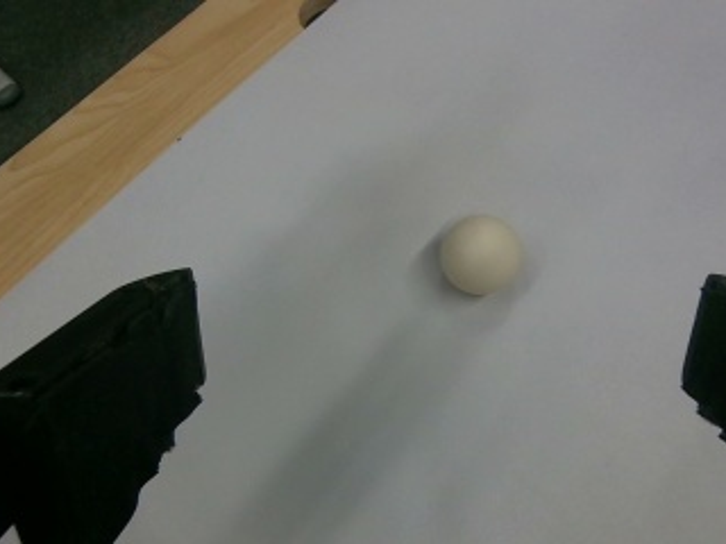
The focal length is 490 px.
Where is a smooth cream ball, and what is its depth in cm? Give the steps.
Pixel: (482, 252)
Edge pixels: (463, 219), (497, 288)
Size in the image = sqrt((497 - 463)^2 + (288 - 219)^2) = 77 px
True size: about 3.7 cm
Distance = focal length * true size / size in the image = 490 * 3.7 / 77 = 23.5 cm
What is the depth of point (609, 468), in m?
0.231
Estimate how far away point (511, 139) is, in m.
0.296
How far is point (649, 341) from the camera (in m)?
0.252
